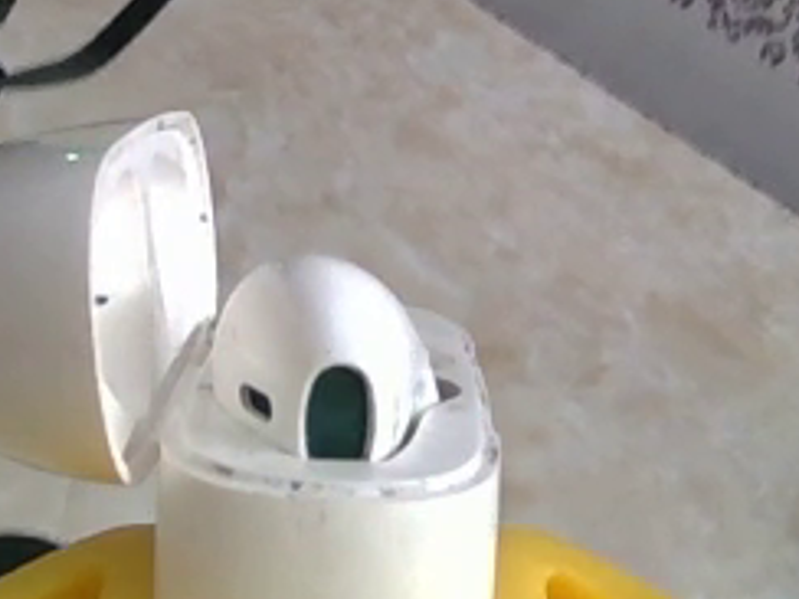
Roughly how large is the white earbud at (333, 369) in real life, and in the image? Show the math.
Physical size ≈ 1.3 cm
Edge pixels: (234, 291), (412, 431)
Size in the image = sqrt((412 - 234)^2 + (431 - 291)^2) = 226 px
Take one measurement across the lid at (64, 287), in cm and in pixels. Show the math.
Physical size ≈ 2.1 cm
Edge pixels: (39, 139), (96, 478)
Size in the image = sqrt((96 - 39)^2 + (478 - 139)^2) = 344 px
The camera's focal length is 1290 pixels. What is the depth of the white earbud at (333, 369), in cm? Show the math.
Depth = focal length * physical size / size in the image = 1290 * 1.3 / 226 = 7.4 cm
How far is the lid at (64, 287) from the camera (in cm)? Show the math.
Depth = focal length * physical size / size in the image = 1290 * 2.1 / 344 = 7.9 cm
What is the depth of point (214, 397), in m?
0.075
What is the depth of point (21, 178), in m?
0.077
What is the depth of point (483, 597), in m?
0.072
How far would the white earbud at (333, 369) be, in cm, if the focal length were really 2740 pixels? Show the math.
Depth = focal length * physical size / size in the image = 2740 * 1.3 / 226 = 15.8 cm
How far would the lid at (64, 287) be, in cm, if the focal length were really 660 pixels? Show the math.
Depth = focal length * physical size / size in the image = 660 * 2.1 / 344 = 4.0 cm
